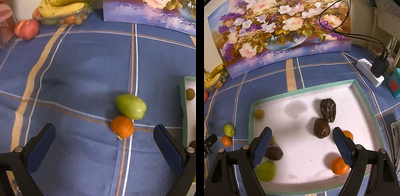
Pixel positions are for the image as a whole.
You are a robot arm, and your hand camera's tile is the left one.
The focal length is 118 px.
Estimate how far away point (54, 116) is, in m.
0.204
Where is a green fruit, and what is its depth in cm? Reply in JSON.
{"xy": [131, 109], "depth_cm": 17.0}
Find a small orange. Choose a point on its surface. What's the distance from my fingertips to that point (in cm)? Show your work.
Where the fingertips would meet: pixel (103, 120), depth ≈ 13.1 cm
Small orange: pixel (122, 126), depth ≈ 16.1 cm
Forward = object depth - fingertip depth = 16.1 - 13.1 = 3.0 cm
Right of the fingertips ≈ 2.8 cm
Down from the fingertips ≈ 1.8 cm
Total distance = √(forward² + right² + down²) = √(3.0² + 2.8² + 1.8²) = 4.5 cm
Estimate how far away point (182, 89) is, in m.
0.185
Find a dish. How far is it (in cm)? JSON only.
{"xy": [60, 21], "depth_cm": 32.6}
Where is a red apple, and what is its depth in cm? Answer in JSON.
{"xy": [27, 29], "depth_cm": 29.2}
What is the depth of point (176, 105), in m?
0.193
